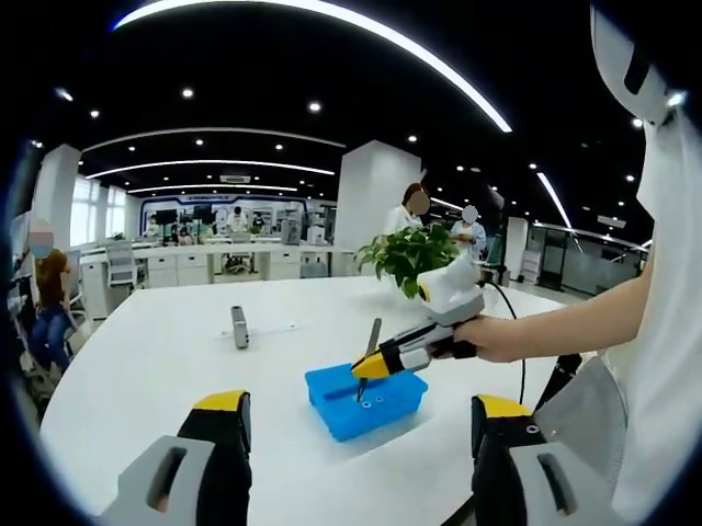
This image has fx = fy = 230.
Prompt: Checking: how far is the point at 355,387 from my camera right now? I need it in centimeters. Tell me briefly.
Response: The point at 355,387 sits about 39 cm away.

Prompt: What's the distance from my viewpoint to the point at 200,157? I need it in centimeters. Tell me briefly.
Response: Maybe 326 cm.

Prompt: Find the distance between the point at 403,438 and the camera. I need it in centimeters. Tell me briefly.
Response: That's 28 cm.

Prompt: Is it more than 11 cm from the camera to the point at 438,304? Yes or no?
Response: yes

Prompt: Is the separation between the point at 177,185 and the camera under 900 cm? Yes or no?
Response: yes

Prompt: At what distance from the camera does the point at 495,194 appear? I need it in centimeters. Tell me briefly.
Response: That's 165 cm.

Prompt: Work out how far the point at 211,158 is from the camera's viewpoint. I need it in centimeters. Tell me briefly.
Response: 344 cm from the camera.

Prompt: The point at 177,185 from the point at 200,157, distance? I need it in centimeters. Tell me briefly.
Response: Close to 159 cm.

